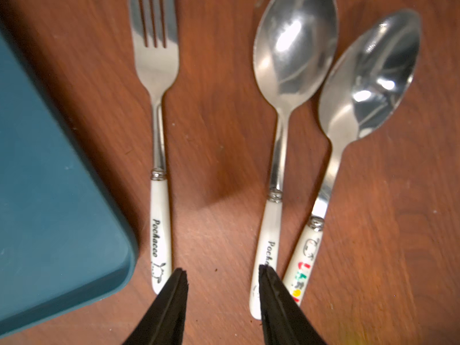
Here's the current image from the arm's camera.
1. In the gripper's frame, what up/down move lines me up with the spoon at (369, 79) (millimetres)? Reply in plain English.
The TCP, moving up or down in the gripper's frame to center on the spoon at (369, 79), needs to go 83 mm up.
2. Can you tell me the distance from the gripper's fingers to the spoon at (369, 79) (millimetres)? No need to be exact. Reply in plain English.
Distance from the fingertips to the spoon at (369, 79): 109 mm.
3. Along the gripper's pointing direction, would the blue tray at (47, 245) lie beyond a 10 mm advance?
Yes
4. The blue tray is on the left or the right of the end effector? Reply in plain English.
The lateral correction needed for the blue tray is to the left.
